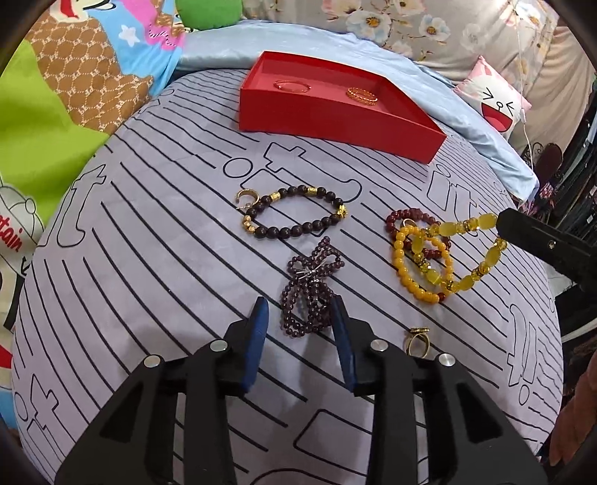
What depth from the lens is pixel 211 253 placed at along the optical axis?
13.8cm

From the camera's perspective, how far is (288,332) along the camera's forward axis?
12.1 centimetres

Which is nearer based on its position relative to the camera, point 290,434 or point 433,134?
point 290,434

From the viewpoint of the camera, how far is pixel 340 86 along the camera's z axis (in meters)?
0.356

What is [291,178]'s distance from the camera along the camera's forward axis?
0.187 meters

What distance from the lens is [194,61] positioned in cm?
30.0

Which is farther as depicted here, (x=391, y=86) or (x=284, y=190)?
(x=391, y=86)

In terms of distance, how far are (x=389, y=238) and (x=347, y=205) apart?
44 millimetres

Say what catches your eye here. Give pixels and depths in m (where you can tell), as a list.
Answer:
- small gold hoop (246,198)
- gold ring (418,340)
- striped lilac bedsheet (149,299): 0.113 m
- round-bead yellow bracelet (410,261)
- knotted purple bead strand (310,284)

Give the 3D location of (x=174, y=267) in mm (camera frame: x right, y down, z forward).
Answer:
(-77, 15, 127)

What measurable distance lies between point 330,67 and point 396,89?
0.421 feet

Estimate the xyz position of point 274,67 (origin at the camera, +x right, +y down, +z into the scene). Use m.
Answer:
(-0.043, -0.318, 0.328)

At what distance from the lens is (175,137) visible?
0.634ft

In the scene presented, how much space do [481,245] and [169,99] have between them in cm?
44.3

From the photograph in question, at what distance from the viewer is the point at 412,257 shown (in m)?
0.168

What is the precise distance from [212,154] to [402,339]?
21.2cm

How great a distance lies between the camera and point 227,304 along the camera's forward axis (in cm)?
12.3

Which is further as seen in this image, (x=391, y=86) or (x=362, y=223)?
(x=391, y=86)
